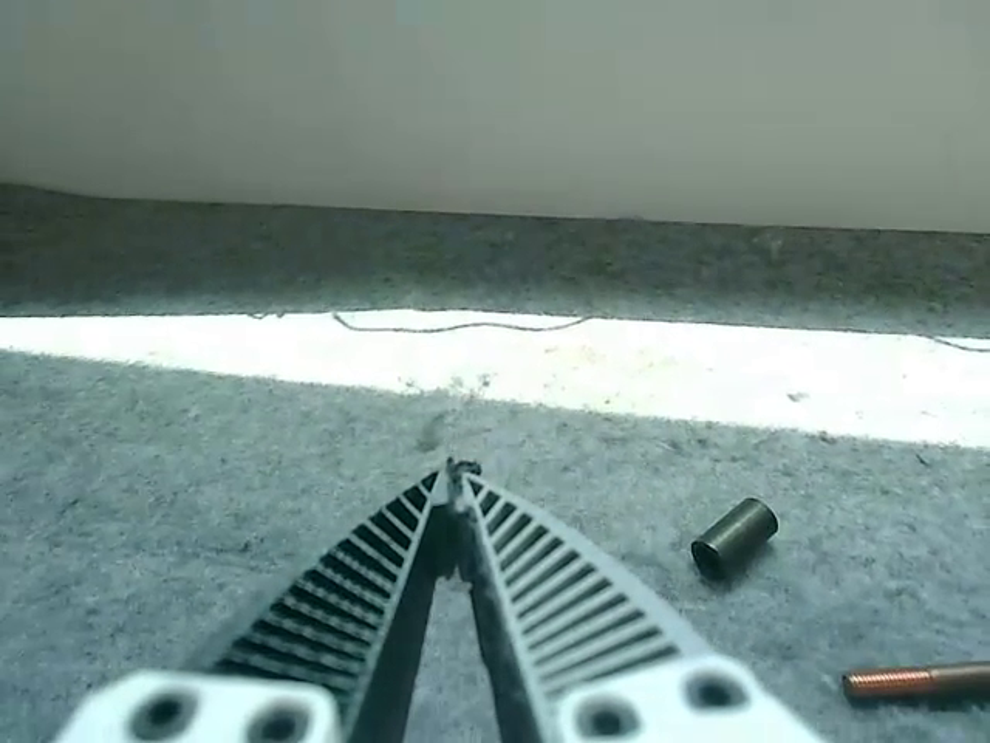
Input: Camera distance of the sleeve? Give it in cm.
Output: approx. 27.7 cm
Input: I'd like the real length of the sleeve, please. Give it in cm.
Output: approx. 3.9 cm
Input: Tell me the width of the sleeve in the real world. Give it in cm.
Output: approx. 2.0 cm
